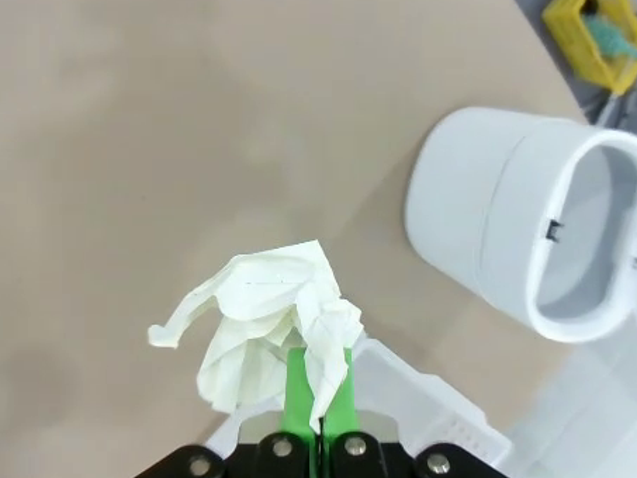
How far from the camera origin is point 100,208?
29.6cm

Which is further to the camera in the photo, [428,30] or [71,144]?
[428,30]

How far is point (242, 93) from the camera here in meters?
0.307

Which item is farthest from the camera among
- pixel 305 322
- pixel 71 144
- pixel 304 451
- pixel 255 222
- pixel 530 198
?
pixel 255 222

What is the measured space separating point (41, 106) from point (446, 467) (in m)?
0.284

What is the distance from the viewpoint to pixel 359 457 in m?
0.094

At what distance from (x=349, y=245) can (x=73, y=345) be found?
0.677 ft

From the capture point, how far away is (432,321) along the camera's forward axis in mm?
419

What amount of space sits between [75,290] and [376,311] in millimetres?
222

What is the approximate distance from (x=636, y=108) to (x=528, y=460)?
1.369m

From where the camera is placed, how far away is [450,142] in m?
0.333

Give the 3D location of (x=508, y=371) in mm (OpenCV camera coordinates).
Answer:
(191, 134, 479)

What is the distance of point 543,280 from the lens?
1.229ft

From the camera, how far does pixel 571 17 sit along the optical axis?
1.285 metres

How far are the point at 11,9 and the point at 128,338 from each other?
225 mm

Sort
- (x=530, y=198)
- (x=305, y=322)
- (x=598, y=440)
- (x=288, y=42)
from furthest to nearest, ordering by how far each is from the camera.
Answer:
(x=598, y=440)
(x=288, y=42)
(x=530, y=198)
(x=305, y=322)

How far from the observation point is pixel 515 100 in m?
0.383

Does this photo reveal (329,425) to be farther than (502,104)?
No

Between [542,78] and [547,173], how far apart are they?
18.3 cm

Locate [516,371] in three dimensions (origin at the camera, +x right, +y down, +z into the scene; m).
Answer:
(0.202, 0.136, 0.484)

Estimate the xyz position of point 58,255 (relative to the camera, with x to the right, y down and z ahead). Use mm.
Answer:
(-164, 10, 294)

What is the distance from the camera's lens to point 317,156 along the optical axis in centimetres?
33.8

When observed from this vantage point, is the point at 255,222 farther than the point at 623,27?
No
